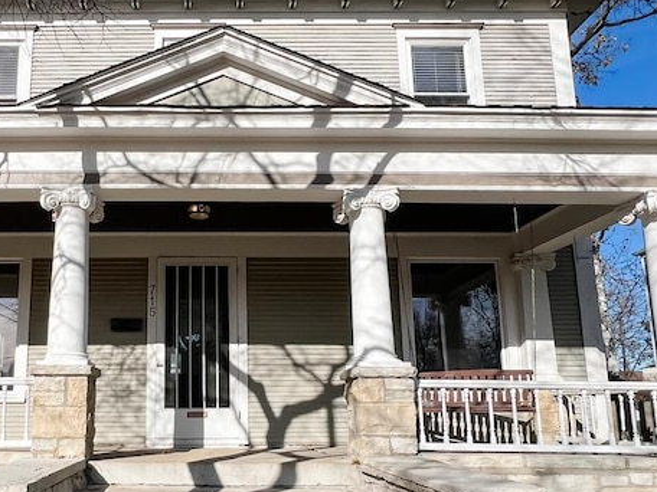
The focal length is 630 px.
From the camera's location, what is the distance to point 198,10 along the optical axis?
363 inches

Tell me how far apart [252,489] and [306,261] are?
3885mm

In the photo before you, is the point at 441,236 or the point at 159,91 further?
the point at 441,236

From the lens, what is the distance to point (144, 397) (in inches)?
292

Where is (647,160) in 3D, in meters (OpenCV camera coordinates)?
(2.94, -0.75, 7.04)

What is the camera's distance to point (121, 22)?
8871 millimetres

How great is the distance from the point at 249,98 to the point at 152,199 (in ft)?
4.72

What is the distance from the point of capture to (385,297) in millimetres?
6076

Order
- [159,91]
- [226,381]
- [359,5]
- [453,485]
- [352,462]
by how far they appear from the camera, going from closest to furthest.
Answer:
[453,485], [352,462], [159,91], [226,381], [359,5]

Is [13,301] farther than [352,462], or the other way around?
[13,301]

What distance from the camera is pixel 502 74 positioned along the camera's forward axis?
9.82 metres

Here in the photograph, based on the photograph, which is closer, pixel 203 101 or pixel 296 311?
pixel 203 101

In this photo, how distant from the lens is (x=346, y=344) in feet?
27.1

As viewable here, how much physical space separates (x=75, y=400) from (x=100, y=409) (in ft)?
8.42

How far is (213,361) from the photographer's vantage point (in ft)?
25.3

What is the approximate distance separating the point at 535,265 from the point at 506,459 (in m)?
3.65

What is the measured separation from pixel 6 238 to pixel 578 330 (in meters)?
7.59

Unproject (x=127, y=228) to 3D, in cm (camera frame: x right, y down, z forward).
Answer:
(-252, -23, 756)

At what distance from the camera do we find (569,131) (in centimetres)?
679

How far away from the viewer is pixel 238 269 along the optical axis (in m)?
8.07

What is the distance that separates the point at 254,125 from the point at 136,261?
2.76 meters

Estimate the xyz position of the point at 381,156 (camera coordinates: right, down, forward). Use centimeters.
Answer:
(43, -83, 648)

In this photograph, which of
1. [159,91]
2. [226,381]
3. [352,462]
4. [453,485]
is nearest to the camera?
[453,485]
